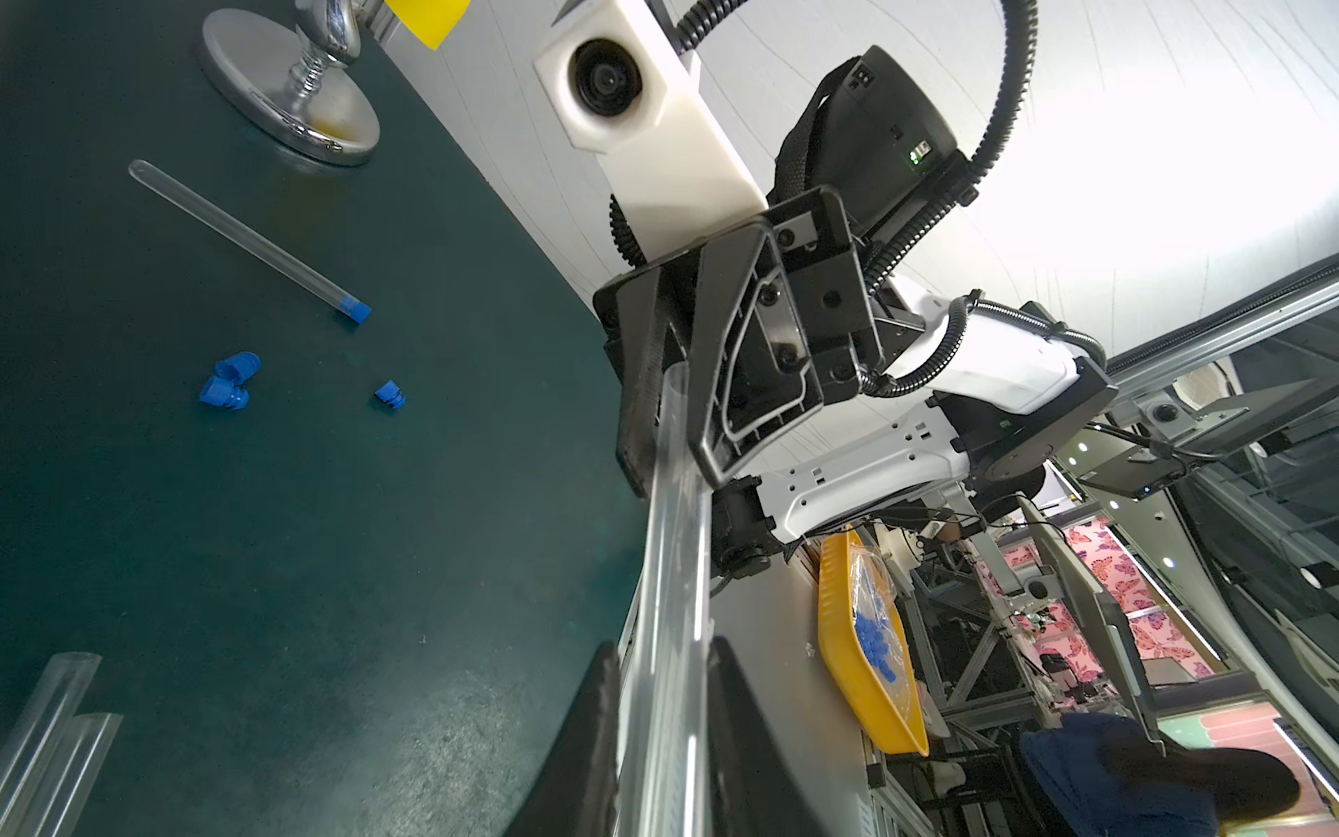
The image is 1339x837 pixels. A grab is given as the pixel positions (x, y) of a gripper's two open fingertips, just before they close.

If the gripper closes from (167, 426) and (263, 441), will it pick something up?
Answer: No

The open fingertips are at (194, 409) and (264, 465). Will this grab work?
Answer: No

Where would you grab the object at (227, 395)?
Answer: [[184, 369], [271, 393]]

